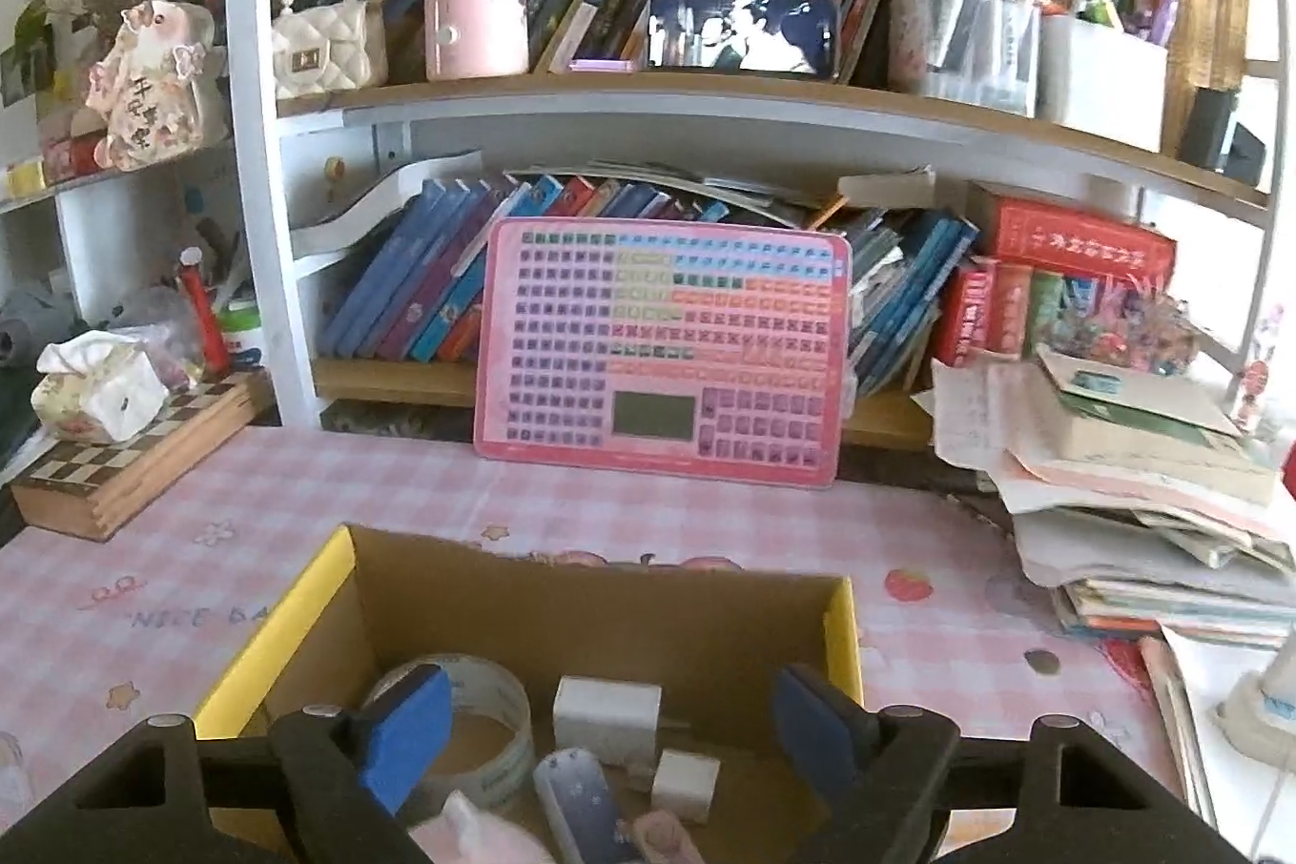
Q: Between the pink keyboard toy and the small white cube at (687, 784), which is tinier in actual size?
A: the small white cube
Q: Would moving the chessboard box at (129, 464) left or right bring it to the horizontal centre of the image?
A: right
Q: With respect to the tape roll at (498, 709), what is the relative position of the pink keyboard toy at (663, 360) along the camera's left/right, up/down and forward/back axes?
A: right: 10.4 centimeters, up: 23.2 centimeters and forward: 22.4 centimeters
Q: If the white charger block at (607, 712) were pushed to the chessboard box at (129, 464), would it move closer to the viewer or farther from the viewer?
A: farther
Q: If the robot picked up the chessboard box at (129, 464), which horizontal direction would it need to carry it to reach the cardboard box at (595, 616)?
A: right
Q: is the tape roll down or up from the chessboard box at (129, 464) in the photo? one word answer
A: down
